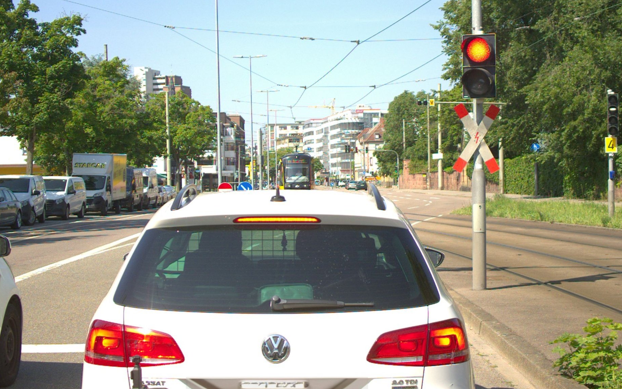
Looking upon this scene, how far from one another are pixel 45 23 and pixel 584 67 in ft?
83.7

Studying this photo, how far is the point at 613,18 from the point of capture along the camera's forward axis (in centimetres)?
5332

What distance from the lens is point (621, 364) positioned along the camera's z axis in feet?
25.3

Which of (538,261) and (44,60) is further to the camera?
(44,60)

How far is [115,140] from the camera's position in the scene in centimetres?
7400

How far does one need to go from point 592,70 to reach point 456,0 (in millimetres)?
9404

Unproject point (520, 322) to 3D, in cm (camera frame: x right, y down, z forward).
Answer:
(195, 119, 1083)

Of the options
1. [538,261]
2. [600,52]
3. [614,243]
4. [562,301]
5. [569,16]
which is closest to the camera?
[562,301]

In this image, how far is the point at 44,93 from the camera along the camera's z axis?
54.7 metres

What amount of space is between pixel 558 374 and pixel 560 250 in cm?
1326

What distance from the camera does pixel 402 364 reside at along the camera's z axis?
14.7 ft

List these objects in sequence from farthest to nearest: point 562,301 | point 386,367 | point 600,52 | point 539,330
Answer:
1. point 600,52
2. point 562,301
3. point 539,330
4. point 386,367

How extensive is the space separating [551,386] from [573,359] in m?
0.49

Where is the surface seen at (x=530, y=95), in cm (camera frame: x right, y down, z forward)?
(1154, -519, 6112)

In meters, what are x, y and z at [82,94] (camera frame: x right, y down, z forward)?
(-11.09, -4.80, 56.32)

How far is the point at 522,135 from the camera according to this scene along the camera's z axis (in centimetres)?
5949

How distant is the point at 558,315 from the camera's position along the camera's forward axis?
1130 centimetres

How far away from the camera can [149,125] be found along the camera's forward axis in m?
74.5

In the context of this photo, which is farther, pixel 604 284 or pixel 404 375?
pixel 604 284

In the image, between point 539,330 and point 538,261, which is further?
point 538,261

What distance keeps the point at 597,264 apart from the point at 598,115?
34.6m

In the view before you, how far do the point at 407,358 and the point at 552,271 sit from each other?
1210cm

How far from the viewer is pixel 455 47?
200ft
